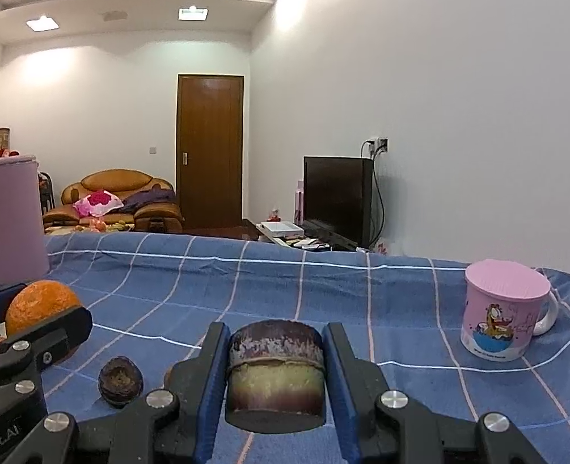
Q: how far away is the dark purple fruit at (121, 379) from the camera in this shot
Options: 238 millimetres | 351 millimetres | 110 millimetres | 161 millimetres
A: 238 millimetres
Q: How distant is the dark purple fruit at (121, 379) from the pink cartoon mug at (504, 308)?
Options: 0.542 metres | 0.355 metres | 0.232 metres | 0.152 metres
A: 0.355 metres
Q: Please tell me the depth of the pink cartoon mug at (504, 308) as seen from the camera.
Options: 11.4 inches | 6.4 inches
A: 11.4 inches
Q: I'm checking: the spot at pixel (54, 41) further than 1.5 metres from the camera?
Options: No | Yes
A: Yes
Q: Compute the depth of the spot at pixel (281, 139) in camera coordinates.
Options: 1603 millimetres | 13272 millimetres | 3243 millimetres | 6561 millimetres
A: 3243 millimetres
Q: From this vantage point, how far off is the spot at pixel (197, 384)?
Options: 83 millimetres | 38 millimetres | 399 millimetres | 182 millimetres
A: 83 millimetres
